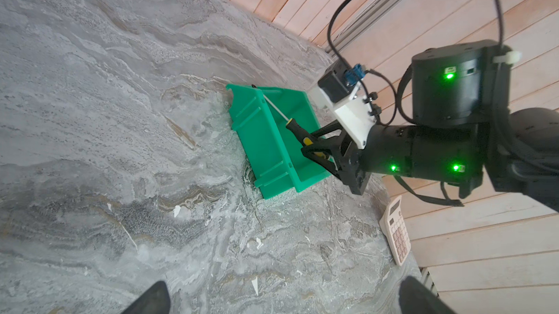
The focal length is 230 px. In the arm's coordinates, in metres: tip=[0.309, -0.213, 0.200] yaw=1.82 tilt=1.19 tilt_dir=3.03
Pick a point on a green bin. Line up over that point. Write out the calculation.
Green bin: at (282, 169)
Going straight down, the gripper lands at: (146, 311)
Error right in the image ~ 0.106 m
Error up in the image ~ 0.150 m
Image right, in the arm's axes = (cos(yaw), sin(yaw)) = (cos(1.82), sin(1.82)) = (-0.247, 0.969)
Image up, in the arm's axes = (-sin(yaw), cos(yaw)) = (-0.969, -0.247)
Move = error right * image right + error up * image up = 0.106 * (-0.247, 0.969) + 0.150 * (-0.969, -0.247) = (-0.172, 0.066) m
Goal = tip + move = (0.309, -0.213) + (-0.172, 0.066) = (0.137, -0.147) m
Distance to move = sqrt((-0.172)**2 + 0.066**2) = 0.184 m
Lined up already (within 0.02 m)? 0.184 >= 0.02, so no
